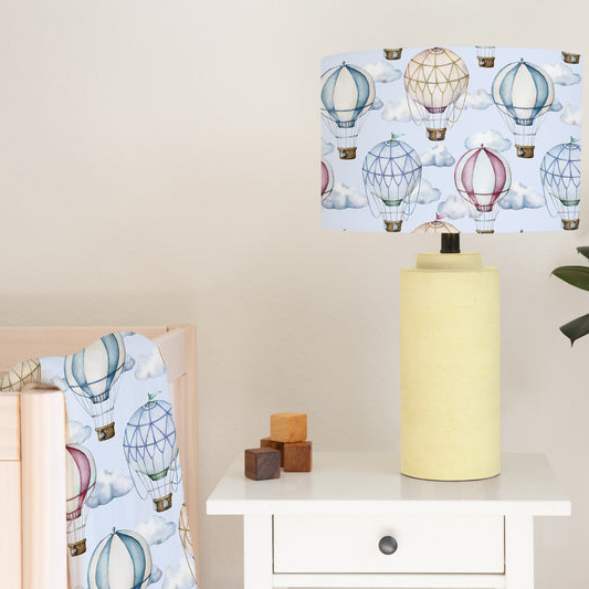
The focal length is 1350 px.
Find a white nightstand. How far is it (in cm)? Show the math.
Position in the image: (389, 523)
Edges: (210, 513), (568, 513)
Size in the image = 568 - 210 = 358 px
Physical size ~ 46.2 cm
Depth = focal length * physical size / size in the image = 1350 * 46.2 / 358 = 174.2 cm
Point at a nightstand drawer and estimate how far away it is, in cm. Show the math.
Position in the image: (388, 544)
Edges: (275, 542), (503, 544)
Size in the image = sqrt((503 - 275)**2 + (544 - 542)**2) = 228 px
Physical size ~ 29.4 cm
Depth = focal length * physical size / size in the image = 1350 * 29.4 / 228 = 174.1 cm
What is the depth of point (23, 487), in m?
1.540
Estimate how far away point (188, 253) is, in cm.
219.1
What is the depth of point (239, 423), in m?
2.202
